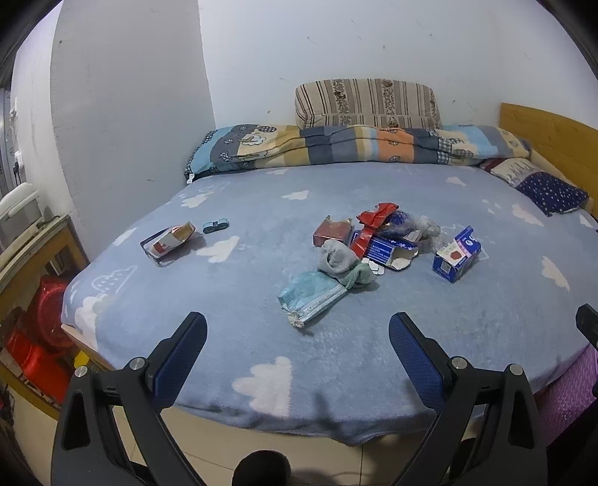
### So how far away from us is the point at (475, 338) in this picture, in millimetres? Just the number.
218

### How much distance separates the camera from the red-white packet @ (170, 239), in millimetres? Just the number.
449

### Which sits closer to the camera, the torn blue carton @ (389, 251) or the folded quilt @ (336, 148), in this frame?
torn blue carton

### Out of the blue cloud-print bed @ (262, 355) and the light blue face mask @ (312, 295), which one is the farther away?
light blue face mask

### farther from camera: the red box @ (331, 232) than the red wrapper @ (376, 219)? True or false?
True.

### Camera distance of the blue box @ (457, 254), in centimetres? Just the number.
30.0

